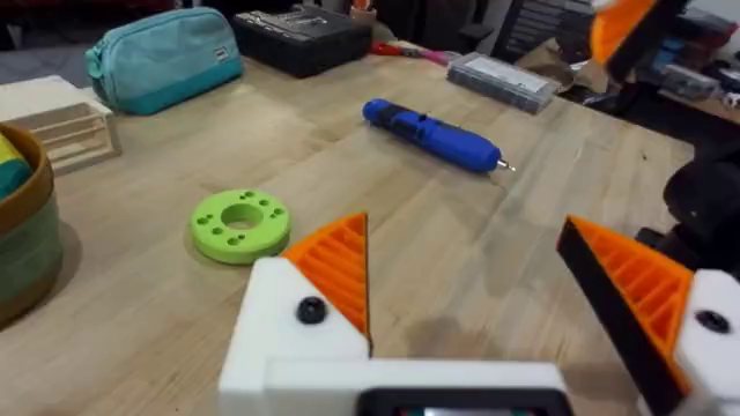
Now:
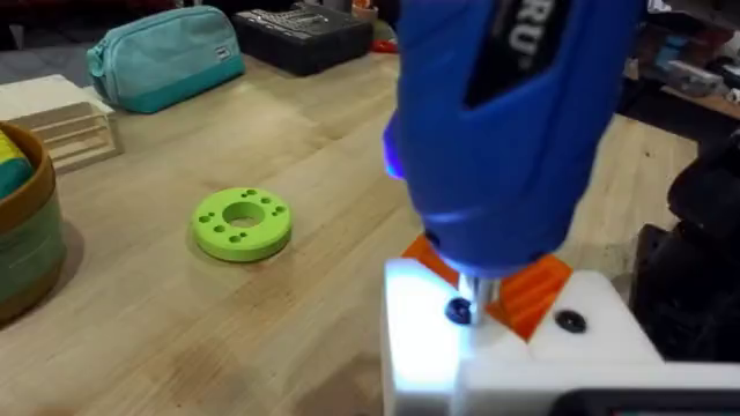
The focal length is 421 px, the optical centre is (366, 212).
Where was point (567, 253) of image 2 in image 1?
hidden
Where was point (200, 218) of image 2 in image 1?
[198, 220]
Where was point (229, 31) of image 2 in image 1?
[228, 33]
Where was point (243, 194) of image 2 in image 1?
[241, 196]
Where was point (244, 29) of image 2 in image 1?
[243, 31]
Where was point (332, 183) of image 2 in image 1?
[330, 185]
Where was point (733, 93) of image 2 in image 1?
[729, 97]
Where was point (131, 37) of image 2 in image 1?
[129, 38]
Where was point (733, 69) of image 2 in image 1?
[730, 73]
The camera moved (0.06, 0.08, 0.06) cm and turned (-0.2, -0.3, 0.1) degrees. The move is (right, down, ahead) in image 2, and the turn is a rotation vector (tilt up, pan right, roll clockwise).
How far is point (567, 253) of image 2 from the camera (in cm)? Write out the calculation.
In image 1: hidden, so can't triangulate
Depth by eye: about 45.6 cm
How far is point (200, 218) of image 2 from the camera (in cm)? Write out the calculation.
In image 1: (198, 220)
Lens distortion: small
Without the rotation = (198, 220) rotated by (0.2, 0.3, -0.1) degrees = (201, 219)
Shift in x = 201 - 200 = 1 px, too small to triangulate
Depth by eye: about 37.8 cm
